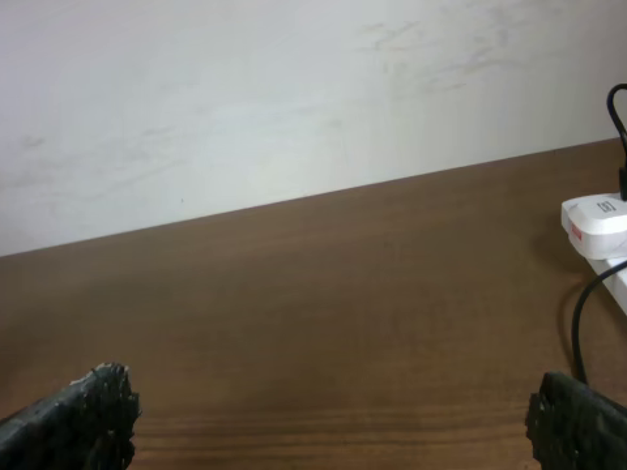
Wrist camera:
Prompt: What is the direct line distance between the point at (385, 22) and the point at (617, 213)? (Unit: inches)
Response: Approximately 13.9 inches.

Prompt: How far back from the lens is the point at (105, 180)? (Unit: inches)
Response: Approximately 26.6 inches.

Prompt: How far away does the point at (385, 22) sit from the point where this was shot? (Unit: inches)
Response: Approximately 20.3 inches.

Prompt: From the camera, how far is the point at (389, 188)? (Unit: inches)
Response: Approximately 23.4 inches.

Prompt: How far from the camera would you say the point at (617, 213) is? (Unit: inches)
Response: Approximately 12.1 inches.

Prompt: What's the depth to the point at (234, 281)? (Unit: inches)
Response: Approximately 19.3 inches.

